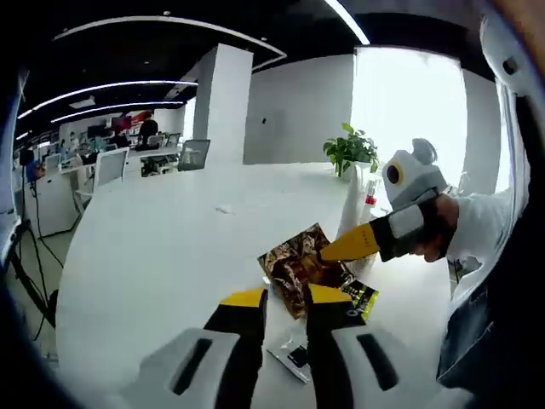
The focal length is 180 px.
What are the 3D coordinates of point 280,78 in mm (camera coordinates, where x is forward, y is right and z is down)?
(2874, 90, -2442)

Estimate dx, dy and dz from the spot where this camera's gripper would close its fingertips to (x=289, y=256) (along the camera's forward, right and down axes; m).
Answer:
(0.021, 0.014, -0.008)

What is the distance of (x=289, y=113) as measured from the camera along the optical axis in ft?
9.525

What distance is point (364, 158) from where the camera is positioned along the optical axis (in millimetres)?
947

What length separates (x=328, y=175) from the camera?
1.181 metres

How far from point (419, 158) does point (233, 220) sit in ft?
1.321

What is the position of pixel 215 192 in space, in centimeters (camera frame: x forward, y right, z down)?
(62.3, -22.0, -4.5)

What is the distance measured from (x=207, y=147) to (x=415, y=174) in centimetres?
213.7

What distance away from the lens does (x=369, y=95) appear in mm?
2028

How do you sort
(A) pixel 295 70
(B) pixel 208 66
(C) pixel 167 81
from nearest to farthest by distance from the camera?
(B) pixel 208 66 < (A) pixel 295 70 < (C) pixel 167 81

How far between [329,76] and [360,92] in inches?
23.68

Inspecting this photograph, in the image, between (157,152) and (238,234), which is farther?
(157,152)

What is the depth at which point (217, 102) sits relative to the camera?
7.685ft

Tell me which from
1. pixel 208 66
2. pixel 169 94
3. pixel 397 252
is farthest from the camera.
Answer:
pixel 169 94

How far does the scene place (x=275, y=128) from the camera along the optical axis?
3.162 metres

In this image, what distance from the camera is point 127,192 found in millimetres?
526

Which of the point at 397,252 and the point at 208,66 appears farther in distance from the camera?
the point at 208,66

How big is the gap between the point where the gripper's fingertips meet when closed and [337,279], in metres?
0.058

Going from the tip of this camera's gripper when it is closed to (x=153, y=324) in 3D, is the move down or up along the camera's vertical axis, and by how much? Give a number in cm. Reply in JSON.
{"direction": "down", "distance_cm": 9.7}

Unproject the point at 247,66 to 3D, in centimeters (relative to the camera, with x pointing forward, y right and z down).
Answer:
(240.3, -49.2, -237.3)

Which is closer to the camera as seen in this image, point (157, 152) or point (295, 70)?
point (157, 152)

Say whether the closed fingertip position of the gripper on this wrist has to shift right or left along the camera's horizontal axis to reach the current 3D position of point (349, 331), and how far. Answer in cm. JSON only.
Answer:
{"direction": "right", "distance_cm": 3.1}

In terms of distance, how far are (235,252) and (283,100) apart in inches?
130.64

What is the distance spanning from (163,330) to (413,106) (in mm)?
2886

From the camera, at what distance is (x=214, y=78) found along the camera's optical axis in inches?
84.55

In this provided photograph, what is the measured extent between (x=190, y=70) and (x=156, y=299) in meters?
4.883

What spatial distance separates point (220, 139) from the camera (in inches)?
102.27
